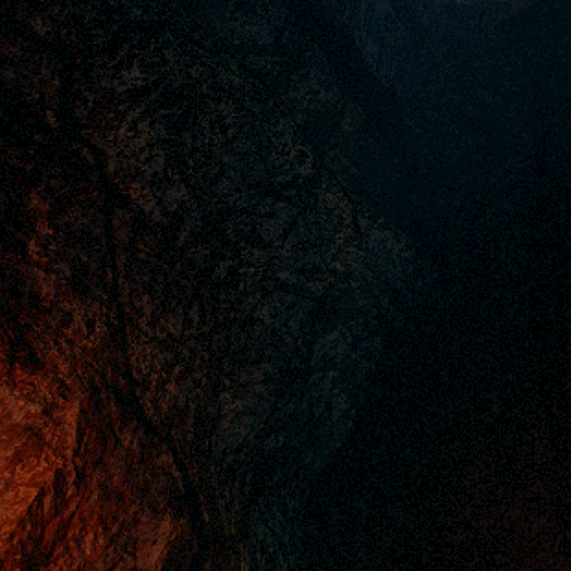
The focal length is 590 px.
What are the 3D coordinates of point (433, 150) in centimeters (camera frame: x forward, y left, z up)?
(662, -175, 160)

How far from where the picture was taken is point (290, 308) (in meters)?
4.92

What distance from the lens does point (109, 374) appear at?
3428 millimetres

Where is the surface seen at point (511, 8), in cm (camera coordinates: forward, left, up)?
(770, -320, 396)

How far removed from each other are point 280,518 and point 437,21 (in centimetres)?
783

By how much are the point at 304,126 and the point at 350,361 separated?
7.77 feet

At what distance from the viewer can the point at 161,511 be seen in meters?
3.40

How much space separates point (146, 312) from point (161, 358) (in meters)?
0.30

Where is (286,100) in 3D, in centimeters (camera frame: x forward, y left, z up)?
(566, -3, 180)

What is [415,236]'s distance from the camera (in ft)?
20.2

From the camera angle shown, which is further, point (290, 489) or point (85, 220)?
point (290, 489)

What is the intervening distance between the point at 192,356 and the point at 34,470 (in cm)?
142

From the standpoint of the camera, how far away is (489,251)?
5256 millimetres

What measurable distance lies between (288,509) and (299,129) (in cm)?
325

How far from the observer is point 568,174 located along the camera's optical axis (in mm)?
5152

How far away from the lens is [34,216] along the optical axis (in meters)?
3.35

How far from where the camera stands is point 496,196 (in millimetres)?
5818

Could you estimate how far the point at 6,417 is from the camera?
9.08 feet

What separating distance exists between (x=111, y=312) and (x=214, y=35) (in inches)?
107
